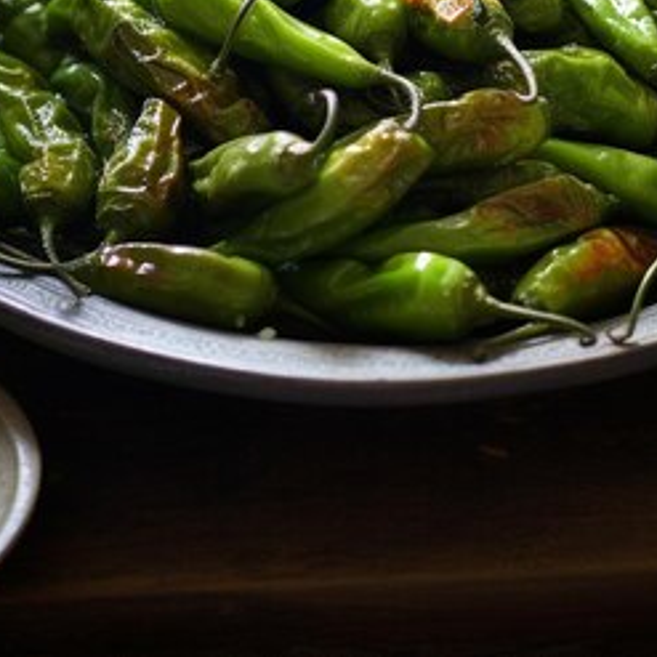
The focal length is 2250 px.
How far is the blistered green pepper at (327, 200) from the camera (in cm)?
58.6
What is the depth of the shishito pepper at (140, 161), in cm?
60.1
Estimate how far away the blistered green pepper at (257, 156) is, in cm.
58.8
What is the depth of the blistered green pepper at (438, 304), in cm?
57.6
